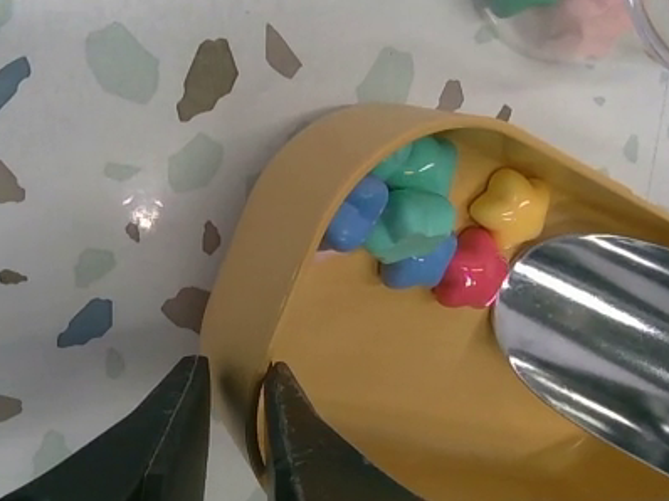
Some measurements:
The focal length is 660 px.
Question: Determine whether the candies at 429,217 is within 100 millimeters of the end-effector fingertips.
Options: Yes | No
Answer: Yes

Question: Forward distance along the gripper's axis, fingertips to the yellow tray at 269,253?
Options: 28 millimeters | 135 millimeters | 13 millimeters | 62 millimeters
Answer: 13 millimeters

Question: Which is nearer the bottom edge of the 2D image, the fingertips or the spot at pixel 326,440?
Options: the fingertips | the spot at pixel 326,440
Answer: the spot at pixel 326,440

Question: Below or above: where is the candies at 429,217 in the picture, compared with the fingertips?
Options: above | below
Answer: above

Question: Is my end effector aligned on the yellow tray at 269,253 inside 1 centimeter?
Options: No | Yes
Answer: No

